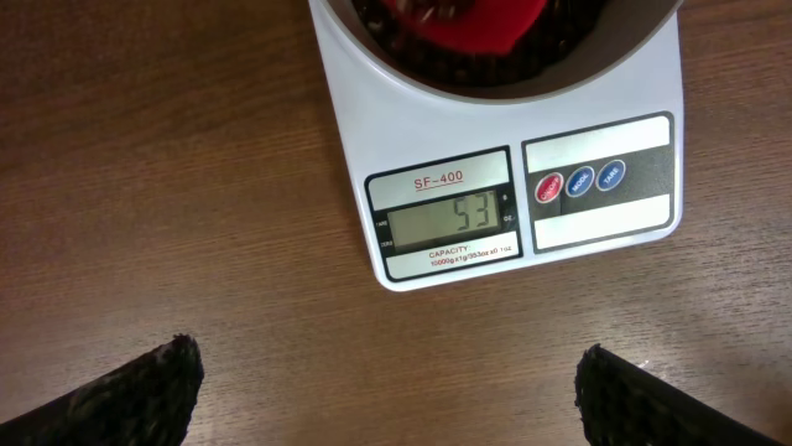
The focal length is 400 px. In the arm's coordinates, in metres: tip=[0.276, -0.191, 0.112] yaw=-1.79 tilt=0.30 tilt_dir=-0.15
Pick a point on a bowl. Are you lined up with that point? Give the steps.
Bowl: at (619, 43)
Spot straight below the gripper: (399, 260)
Offset right in the image ≈ 0.068 m
Offset up in the image ≈ 0.085 m
Image right, in the arm's axes = (cos(yaw), sin(yaw)) = (cos(-1.79), sin(-1.79)) = (-0.217, -0.976)
Image up, in the arm's axes = (-sin(yaw), cos(yaw)) = (0.976, -0.217)
Move = offset right × image right + offset up × image up = 0.068 × (-0.217, -0.976) + 0.085 × (0.976, -0.217) = (0.068, -0.085) m
Goal = tip + move = (0.276, -0.191) + (0.068, -0.085) = (0.344, -0.276) m
Distance to move = √(0.068² + (-0.085)²) = 0.109 m
Lined up (within 0.02 m)? 0.109 ≥ 0.02, so no
